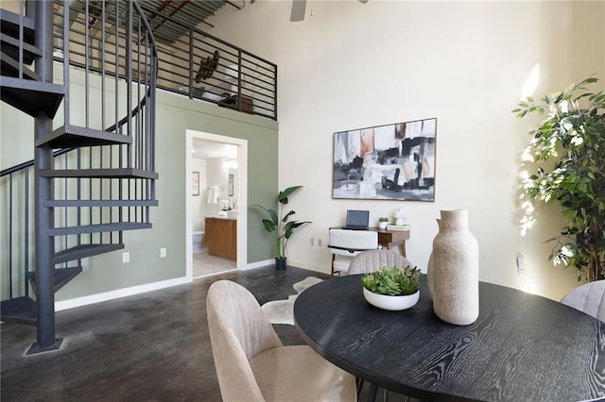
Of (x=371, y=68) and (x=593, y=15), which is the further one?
(x=371, y=68)

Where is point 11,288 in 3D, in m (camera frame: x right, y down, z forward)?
(-2.69, 0.81, 2.73)

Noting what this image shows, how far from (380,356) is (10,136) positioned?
3644 millimetres

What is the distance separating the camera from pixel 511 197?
9.95ft

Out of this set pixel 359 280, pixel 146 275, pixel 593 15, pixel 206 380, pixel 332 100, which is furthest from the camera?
pixel 332 100

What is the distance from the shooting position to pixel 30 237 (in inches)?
110

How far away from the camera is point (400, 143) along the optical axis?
3758mm

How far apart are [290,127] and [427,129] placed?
7.34 feet

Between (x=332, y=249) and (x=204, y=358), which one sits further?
(x=332, y=249)

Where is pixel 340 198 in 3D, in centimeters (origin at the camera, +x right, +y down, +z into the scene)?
(56, -3, 433)

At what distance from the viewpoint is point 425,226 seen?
3594 millimetres

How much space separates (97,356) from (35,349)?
1.63 feet

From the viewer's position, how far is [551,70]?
9.34 ft

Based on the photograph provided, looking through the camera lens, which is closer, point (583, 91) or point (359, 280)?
point (359, 280)

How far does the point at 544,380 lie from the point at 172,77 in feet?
29.5

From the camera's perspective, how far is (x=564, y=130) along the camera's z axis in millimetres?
2350

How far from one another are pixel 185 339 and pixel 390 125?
331 centimetres

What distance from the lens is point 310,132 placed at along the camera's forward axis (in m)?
4.68

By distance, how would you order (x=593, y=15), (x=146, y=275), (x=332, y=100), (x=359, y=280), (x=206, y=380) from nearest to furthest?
(x=359, y=280) → (x=206, y=380) → (x=593, y=15) → (x=146, y=275) → (x=332, y=100)

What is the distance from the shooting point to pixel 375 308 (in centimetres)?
120

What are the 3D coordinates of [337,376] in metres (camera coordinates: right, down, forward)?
(0.14, 0.70, 1.17)

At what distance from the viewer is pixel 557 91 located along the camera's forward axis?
282 cm

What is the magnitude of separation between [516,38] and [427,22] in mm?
1009
